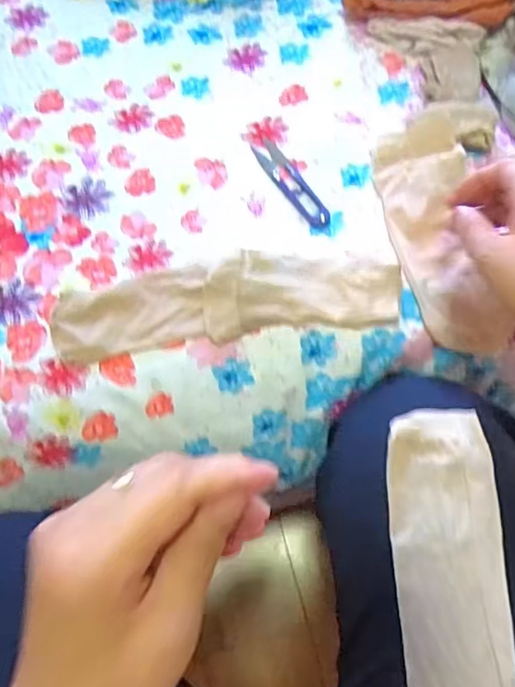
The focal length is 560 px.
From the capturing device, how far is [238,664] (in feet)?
2.577

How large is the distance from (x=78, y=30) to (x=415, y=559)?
55.2 cm

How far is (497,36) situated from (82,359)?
1.547ft

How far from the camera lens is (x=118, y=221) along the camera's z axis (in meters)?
0.480

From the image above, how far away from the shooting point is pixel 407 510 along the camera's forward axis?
14.60 inches

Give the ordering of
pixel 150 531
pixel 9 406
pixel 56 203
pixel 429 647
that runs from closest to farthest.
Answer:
pixel 150 531, pixel 429 647, pixel 9 406, pixel 56 203

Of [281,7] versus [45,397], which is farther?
[281,7]

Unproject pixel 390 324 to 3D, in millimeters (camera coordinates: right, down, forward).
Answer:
(104, -15, 445)

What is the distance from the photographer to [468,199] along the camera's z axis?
395 millimetres

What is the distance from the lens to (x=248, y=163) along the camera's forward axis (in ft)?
1.634

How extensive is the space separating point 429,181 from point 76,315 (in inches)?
11.96

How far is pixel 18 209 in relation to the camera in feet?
1.581

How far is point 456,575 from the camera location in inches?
13.85

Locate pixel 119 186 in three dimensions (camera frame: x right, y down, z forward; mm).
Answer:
(-120, -136, 489)

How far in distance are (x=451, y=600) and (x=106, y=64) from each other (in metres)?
0.532

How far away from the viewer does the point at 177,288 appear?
456 millimetres

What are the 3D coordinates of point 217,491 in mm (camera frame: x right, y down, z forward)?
(-15, 55, 209)

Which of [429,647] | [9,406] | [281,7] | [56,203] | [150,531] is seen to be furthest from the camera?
[281,7]

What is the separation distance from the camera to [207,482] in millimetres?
207

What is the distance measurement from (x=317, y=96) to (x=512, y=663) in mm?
462

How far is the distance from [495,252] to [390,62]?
0.909 feet
